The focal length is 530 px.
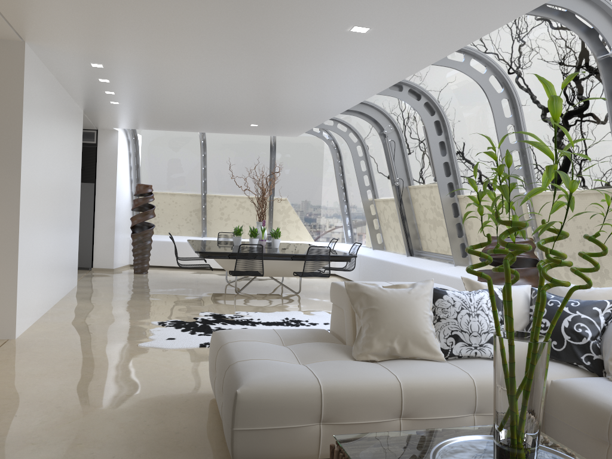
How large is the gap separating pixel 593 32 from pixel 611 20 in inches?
6.0

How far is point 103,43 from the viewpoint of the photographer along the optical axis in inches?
200

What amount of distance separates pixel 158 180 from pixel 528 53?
8802 millimetres

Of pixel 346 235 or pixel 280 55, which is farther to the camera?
pixel 346 235

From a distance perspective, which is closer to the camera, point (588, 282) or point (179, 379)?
point (588, 282)

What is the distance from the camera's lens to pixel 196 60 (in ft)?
18.0

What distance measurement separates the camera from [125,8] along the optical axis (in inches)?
163

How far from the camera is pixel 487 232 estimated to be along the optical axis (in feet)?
23.0

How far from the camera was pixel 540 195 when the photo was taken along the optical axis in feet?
19.2

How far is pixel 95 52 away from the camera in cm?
537

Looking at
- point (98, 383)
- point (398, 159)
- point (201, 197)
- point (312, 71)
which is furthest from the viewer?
point (201, 197)

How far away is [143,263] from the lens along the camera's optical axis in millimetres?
10715

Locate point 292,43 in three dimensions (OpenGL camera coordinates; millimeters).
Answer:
(-122, 1686, -4801)

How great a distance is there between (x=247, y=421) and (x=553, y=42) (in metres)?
4.45

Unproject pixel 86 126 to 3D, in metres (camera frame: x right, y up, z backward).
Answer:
(-4.34, 2.04, -10.48)

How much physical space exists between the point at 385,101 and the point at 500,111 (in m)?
2.68

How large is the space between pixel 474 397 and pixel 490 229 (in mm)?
4302

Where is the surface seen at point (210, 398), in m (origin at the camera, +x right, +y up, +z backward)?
(-0.69, -1.22, -3.83)

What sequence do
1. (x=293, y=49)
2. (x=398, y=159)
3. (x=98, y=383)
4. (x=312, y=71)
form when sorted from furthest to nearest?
1. (x=398, y=159)
2. (x=312, y=71)
3. (x=293, y=49)
4. (x=98, y=383)

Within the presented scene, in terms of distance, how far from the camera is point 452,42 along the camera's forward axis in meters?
4.56

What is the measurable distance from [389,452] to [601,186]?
4128 millimetres

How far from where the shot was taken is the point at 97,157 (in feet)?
35.7

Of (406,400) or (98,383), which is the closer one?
(406,400)
